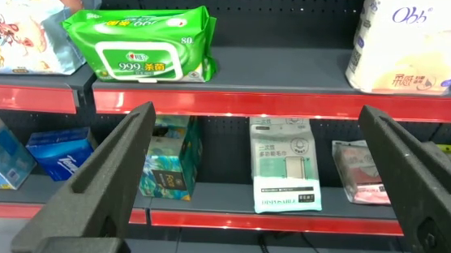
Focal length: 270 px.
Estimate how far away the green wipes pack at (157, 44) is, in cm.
36.8
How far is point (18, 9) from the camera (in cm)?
37.0
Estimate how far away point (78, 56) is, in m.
0.44
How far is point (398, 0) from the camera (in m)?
0.33
